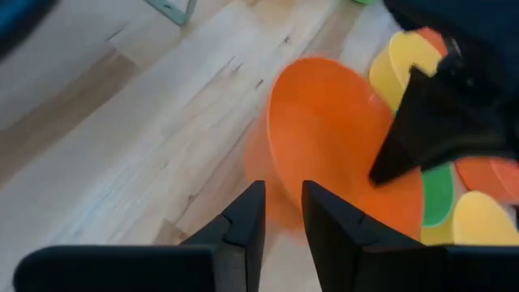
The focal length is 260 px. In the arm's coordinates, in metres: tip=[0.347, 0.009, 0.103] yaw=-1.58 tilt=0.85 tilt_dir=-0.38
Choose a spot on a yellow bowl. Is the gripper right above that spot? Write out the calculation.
Yellow bowl: at (409, 51)
Where the gripper would land: (218, 229)
Gap right in the image: about 0.238 m
Gap up in the image: about 0.239 m
Image right, in the arm's axes = (cos(yaw), sin(yaw)) = (cos(-1.58), sin(-1.58)) = (-0.009, -1.000)
Image up, in the arm's axes = (-sin(yaw), cos(yaw)) = (1.000, -0.009)
Move = gap right * image right + gap up * image up = 0.238 * (-0.009, -1.000) + 0.239 * (1.000, -0.009) = (0.237, -0.240) m
Target = tip + move = (0.347, 0.009) + (0.237, -0.240) = (0.584, -0.231) m
Length of the move = sqrt(0.237^2 + (-0.240)^2) = 0.337 m
Lined up (within 0.02 m)? 0.337 >= 0.02, so no
